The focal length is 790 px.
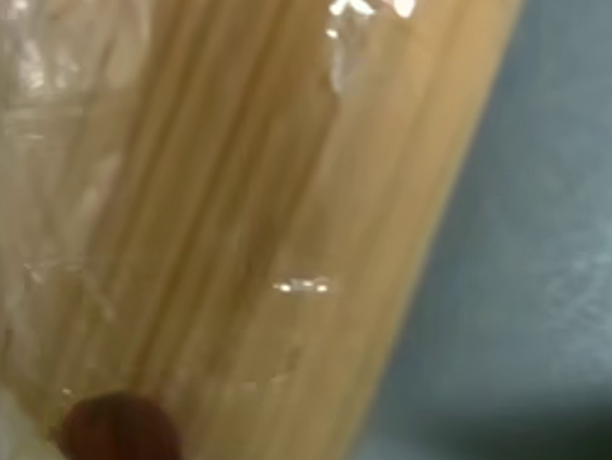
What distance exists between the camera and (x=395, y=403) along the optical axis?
111mm

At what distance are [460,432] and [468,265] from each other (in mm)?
23

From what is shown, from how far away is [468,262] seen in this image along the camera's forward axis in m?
0.11

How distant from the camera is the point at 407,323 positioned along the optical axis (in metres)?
0.11

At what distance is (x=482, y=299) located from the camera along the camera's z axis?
0.11 meters

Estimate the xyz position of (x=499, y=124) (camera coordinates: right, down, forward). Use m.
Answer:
(0.025, -0.014, 0.104)

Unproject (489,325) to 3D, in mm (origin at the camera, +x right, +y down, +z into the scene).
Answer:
(24, 13, 107)

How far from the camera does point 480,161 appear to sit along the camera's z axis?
105 millimetres

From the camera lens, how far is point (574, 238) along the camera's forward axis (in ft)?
0.34

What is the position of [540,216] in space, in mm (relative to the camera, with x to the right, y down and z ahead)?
(30, -2, 105)

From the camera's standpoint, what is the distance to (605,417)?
105 mm

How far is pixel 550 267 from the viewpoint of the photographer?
105mm

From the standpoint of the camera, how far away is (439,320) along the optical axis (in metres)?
0.11
